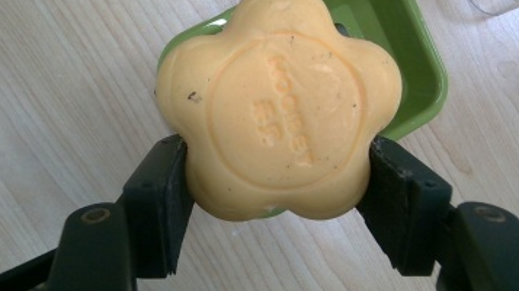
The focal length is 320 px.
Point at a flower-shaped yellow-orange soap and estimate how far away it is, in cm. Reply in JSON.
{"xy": [278, 99], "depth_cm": 6.3}
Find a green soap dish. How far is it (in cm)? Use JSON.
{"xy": [413, 60], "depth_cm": 15.8}
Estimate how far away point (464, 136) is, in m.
0.20
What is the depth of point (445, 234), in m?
0.07
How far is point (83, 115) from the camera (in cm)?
16.3
